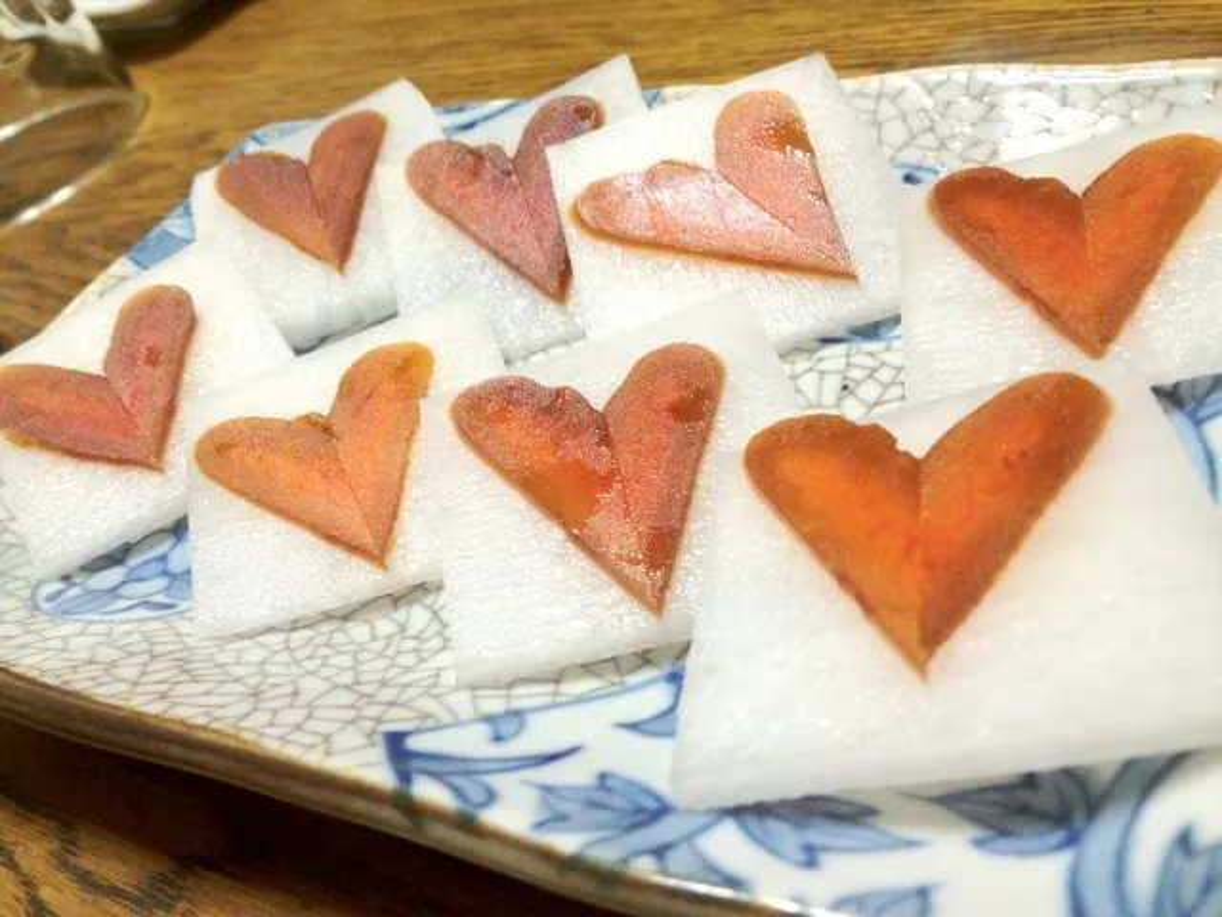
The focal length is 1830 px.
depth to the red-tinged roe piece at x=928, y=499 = 18.9 centimetres
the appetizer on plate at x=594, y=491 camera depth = 21.4 centimetres
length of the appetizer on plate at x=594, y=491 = 5.6 centimetres
